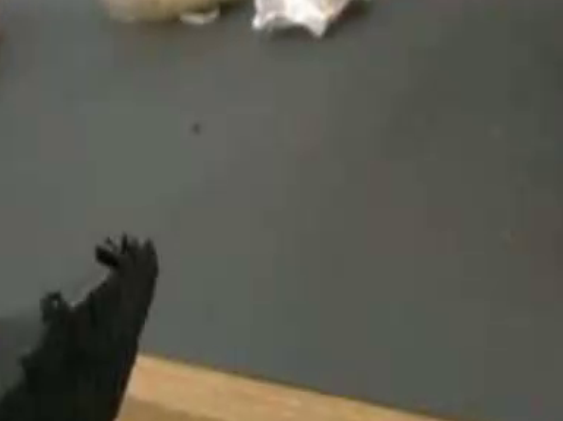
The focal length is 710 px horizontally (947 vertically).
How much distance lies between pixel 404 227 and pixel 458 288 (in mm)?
42

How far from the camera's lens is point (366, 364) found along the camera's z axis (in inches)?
8.21

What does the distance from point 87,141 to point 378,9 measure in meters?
0.230

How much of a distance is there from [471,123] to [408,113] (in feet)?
0.112

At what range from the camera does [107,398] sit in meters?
0.111

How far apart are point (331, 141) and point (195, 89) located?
11.1 centimetres

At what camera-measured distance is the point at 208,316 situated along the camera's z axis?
241mm

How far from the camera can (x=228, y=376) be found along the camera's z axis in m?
0.214

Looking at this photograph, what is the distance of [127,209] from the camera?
1.017ft

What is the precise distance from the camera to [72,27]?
0.565 metres

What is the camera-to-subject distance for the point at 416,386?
0.645 feet

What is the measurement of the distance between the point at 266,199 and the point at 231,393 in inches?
4.05

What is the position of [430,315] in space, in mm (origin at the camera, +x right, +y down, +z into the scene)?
(47, 25, 221)

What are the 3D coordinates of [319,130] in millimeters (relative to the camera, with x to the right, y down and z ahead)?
(20, -29, 352)

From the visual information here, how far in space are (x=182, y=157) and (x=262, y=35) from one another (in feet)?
0.527

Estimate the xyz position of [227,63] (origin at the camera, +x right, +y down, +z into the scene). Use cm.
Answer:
(-3.1, -6.7, 45.4)

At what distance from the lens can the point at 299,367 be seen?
0.697 ft

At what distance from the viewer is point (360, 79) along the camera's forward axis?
1.319 feet

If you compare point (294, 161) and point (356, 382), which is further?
point (294, 161)
